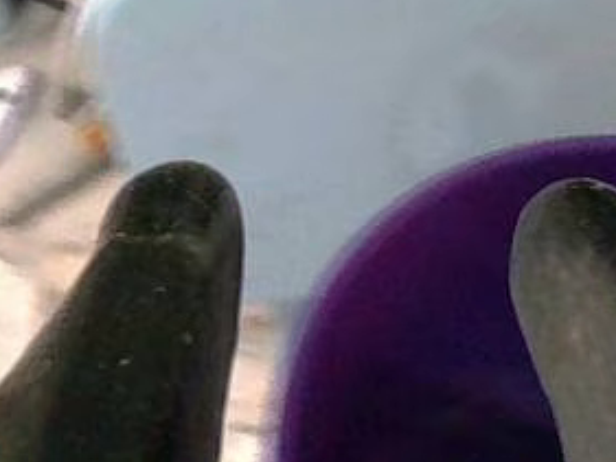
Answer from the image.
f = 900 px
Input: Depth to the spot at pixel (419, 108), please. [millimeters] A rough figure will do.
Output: 407 mm
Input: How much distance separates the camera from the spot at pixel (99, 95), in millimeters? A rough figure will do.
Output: 373 mm
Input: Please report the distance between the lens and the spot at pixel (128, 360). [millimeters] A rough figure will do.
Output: 66 mm
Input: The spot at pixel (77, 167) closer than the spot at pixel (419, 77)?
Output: No
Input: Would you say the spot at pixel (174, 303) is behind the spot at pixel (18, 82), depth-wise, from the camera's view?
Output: No
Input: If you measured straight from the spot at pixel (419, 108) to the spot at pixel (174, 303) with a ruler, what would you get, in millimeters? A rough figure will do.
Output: 346 mm
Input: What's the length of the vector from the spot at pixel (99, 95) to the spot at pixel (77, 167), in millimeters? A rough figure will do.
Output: 777 mm
